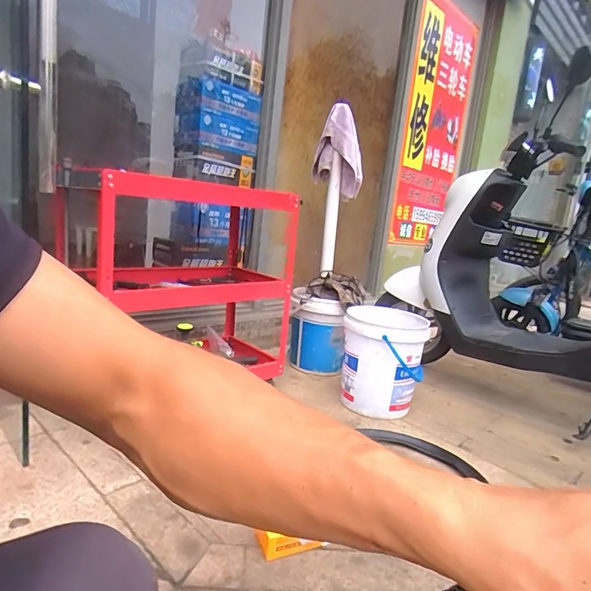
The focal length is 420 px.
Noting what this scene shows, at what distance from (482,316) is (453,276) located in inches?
7.95

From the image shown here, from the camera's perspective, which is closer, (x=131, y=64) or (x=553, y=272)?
(x=131, y=64)

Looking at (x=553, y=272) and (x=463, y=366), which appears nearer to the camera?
(x=463, y=366)

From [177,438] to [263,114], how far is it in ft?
5.46

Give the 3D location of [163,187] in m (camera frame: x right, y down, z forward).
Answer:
(-0.317, -0.260, 1.016)

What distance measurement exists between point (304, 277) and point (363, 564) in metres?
1.41

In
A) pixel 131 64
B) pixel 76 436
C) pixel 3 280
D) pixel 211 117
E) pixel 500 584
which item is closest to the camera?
pixel 500 584

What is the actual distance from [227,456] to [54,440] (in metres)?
1.09

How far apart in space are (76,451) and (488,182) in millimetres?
1569

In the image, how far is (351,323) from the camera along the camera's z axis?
1.37 metres

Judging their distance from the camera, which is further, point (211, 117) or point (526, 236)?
point (526, 236)

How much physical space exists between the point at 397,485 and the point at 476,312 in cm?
165.0

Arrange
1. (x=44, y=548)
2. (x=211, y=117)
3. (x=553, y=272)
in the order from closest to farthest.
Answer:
(x=44, y=548) < (x=211, y=117) < (x=553, y=272)

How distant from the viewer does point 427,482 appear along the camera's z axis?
0.629 ft

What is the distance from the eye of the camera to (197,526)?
34.00 inches

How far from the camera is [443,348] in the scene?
1734 mm

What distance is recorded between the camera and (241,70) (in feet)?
5.14

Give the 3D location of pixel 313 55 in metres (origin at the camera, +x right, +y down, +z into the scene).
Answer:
(0.074, -0.968, 1.704)

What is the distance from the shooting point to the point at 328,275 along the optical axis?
1.63 meters

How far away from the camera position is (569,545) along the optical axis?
0.527 ft

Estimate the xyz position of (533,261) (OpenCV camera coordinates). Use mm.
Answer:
(1083, -154, 1916)

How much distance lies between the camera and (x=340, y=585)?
0.76 metres

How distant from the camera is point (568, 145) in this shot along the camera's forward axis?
1356 mm
